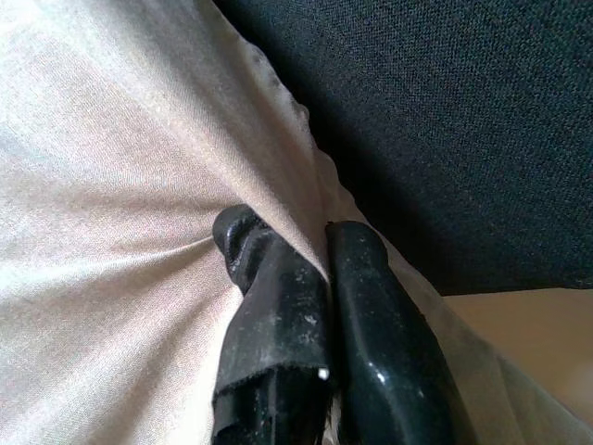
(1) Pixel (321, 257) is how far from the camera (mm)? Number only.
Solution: 71
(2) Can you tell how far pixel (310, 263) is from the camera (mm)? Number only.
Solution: 68
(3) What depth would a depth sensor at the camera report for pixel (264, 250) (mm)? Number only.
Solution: 75
